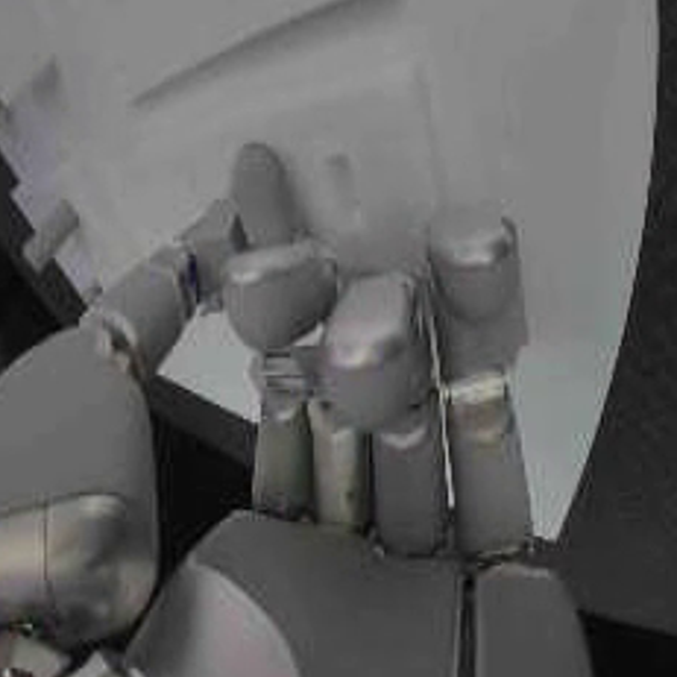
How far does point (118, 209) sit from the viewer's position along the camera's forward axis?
0.185 m

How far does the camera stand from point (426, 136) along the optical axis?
3.51 inches

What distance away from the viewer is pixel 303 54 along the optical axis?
9.3 cm

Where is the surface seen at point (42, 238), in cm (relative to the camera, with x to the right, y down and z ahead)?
(-16.2, -4.2, 17.8)

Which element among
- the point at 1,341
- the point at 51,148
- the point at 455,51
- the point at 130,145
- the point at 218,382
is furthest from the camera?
the point at 1,341

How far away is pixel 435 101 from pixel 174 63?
7.6 cm

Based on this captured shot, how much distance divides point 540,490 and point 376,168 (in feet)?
0.493

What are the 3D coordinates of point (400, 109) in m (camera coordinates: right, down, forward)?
(0.015, -0.041, 0.086)

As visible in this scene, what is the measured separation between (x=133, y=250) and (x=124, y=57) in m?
0.112

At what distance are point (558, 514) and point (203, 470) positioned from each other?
45.8 cm

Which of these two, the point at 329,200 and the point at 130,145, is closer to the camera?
the point at 329,200

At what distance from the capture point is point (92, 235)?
0.205m

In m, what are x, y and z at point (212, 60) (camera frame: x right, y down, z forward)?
(-0.036, -0.067, 0.104)

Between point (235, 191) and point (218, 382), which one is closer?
point (235, 191)

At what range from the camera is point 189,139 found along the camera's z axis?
121 millimetres

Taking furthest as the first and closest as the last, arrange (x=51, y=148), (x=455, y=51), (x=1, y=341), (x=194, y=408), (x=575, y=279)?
(x=1, y=341)
(x=194, y=408)
(x=51, y=148)
(x=575, y=279)
(x=455, y=51)

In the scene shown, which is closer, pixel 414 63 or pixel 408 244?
pixel 414 63

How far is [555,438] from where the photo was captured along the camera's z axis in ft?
0.497

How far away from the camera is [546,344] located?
0.124 metres

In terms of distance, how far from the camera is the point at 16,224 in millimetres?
332

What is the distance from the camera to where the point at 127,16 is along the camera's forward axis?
9.5cm

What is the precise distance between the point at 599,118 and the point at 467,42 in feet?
0.105

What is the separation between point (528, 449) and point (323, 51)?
0.148 meters
